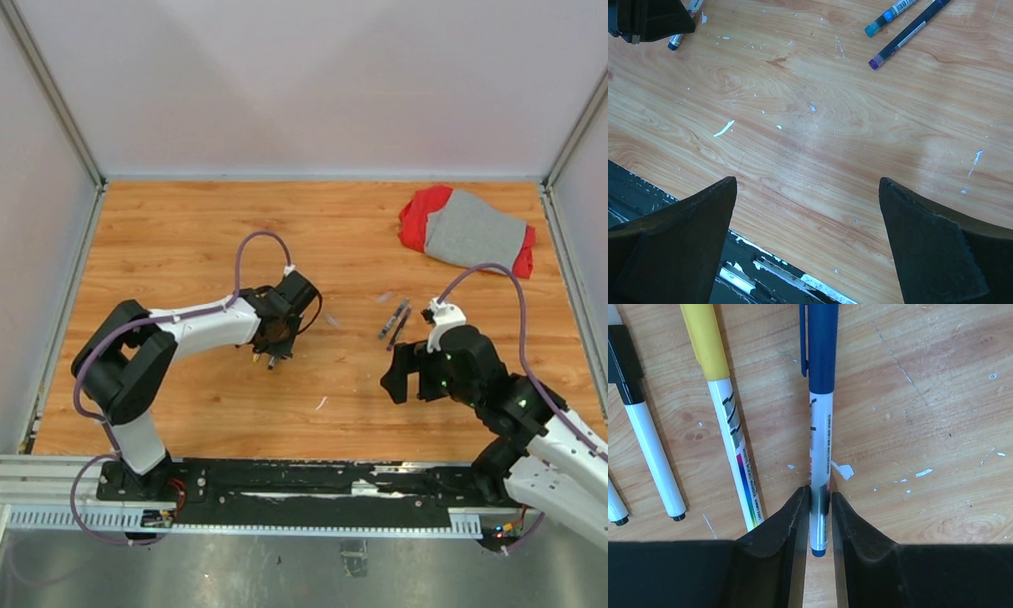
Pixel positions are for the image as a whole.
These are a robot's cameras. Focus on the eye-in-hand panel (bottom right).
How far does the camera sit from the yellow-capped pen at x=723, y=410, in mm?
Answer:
125 mm
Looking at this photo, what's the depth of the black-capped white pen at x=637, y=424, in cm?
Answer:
13.3 cm
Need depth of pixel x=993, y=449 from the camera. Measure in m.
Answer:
0.129 m
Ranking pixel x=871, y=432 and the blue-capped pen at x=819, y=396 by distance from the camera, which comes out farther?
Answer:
pixel x=871, y=432
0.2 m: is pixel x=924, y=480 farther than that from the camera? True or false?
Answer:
false
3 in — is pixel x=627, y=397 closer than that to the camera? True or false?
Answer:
false
